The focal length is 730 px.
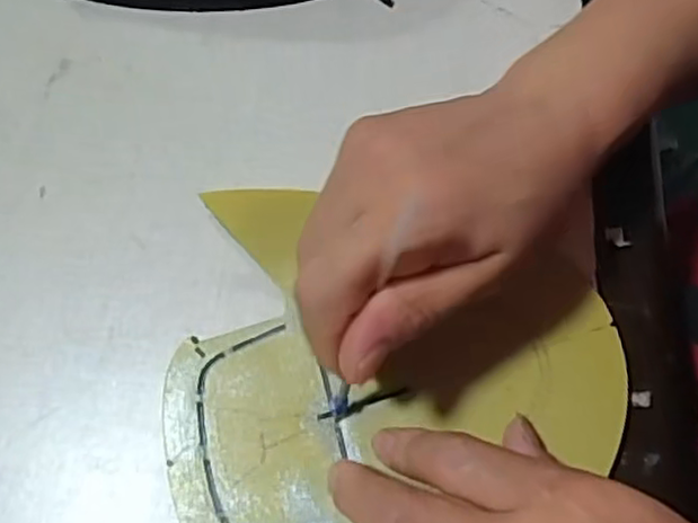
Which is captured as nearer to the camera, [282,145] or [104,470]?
[104,470]

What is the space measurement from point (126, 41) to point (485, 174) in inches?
8.69

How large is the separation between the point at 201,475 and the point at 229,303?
68mm

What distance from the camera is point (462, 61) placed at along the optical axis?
35.2cm

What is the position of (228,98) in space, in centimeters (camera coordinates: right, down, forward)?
(-5.8, -7.9, 35.0)

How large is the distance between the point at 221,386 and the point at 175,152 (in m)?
0.11

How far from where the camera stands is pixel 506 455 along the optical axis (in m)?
0.25

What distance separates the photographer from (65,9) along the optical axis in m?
0.37

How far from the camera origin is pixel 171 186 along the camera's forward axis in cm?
33.5

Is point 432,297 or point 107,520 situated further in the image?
point 107,520

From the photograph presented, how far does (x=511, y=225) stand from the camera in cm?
23.2

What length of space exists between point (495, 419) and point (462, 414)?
0.042ft

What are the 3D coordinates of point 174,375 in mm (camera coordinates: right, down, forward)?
(-69, 45, 303)

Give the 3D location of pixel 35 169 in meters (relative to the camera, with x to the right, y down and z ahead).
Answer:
(-0.144, -0.043, 0.342)

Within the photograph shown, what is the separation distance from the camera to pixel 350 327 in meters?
0.23

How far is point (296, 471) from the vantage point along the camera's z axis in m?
0.29

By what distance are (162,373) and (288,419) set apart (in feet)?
0.18

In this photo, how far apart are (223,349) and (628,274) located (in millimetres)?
175

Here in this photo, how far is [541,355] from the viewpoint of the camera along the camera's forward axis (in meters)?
0.30

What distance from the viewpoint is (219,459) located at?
11.46 inches

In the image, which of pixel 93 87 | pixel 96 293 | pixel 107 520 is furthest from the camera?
pixel 93 87

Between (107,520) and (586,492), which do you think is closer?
(586,492)

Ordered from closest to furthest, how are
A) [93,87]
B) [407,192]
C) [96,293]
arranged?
1. [407,192]
2. [96,293]
3. [93,87]
